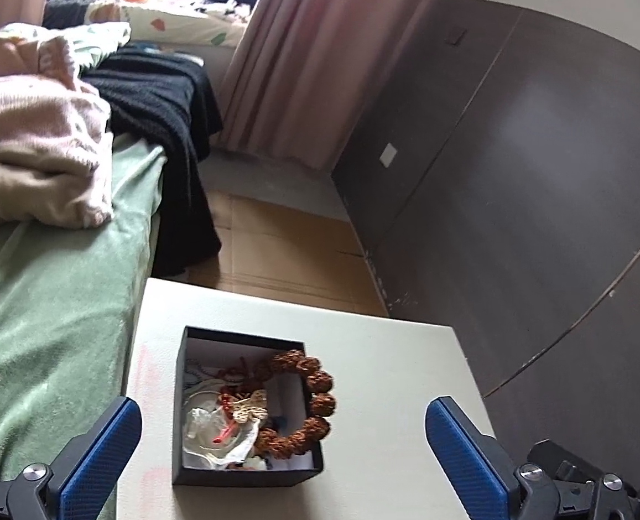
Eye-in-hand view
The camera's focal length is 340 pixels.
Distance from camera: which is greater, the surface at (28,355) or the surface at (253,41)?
surface at (253,41)
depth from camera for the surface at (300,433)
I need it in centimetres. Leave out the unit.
21.7
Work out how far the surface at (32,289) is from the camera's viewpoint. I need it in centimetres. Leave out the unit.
24.9
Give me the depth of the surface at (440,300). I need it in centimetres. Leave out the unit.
97.4
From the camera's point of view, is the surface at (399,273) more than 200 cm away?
No.
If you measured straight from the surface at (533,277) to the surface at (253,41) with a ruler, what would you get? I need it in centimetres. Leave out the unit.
131.9
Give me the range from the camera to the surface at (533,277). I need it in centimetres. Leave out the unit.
70.2
